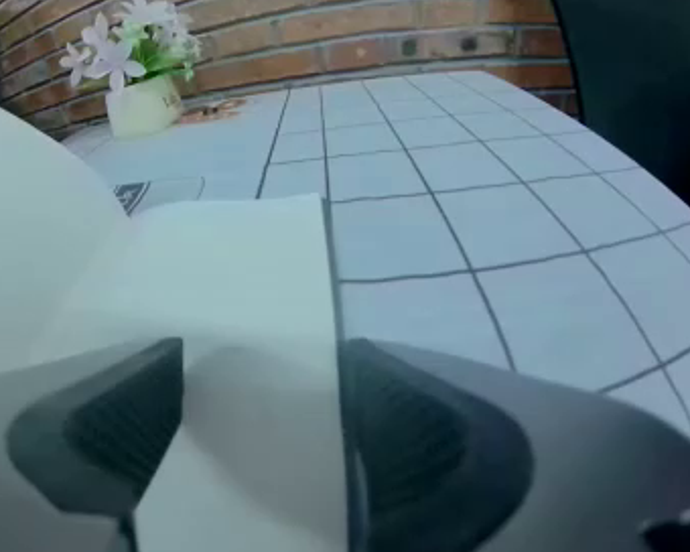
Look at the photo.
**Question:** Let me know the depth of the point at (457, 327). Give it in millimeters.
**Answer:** The point at (457, 327) sits 134 mm from the camera.

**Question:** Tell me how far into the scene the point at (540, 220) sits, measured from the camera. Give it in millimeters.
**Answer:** The z-distance from the camera to the point at (540, 220) is 175 mm.

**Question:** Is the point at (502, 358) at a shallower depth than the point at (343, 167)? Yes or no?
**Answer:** Yes.

